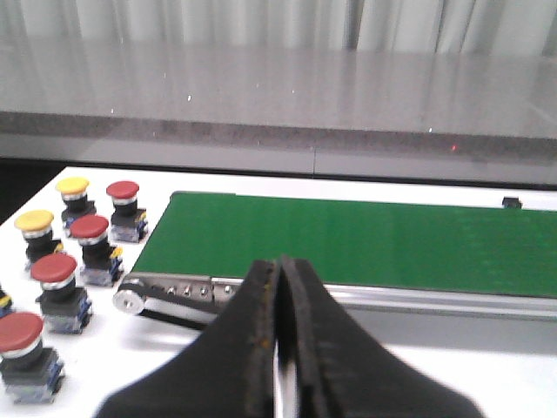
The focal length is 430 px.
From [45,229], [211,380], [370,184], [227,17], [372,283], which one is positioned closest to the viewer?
[211,380]

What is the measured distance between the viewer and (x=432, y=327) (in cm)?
42.9

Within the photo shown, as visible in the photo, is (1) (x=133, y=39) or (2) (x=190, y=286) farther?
(1) (x=133, y=39)

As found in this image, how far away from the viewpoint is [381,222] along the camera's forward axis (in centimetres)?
46.6

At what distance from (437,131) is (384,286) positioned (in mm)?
352

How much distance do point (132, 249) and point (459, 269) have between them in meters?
0.370

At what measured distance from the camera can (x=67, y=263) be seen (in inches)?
15.28

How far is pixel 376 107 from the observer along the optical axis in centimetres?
74.4

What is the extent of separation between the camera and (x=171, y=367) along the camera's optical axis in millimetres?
65

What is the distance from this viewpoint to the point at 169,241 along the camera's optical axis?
0.429 metres

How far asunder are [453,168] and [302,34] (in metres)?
0.693

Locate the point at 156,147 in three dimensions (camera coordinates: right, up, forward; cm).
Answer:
(-19.9, 6.8, 69.0)

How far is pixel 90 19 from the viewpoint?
1196 mm

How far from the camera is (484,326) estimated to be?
17.01 inches

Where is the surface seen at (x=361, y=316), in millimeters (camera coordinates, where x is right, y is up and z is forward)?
(85, -130, 440)

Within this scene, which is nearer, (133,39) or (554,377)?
(554,377)

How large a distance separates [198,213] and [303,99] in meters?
0.377

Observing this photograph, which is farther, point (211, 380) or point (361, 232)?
point (361, 232)

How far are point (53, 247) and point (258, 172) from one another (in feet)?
1.079

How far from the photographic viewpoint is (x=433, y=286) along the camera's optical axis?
37.8cm

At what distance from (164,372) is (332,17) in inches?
48.07

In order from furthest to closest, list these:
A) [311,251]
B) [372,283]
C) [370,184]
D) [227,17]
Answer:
[227,17], [370,184], [311,251], [372,283]

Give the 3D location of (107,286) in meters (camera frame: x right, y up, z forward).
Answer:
(-0.187, -0.106, 0.467)
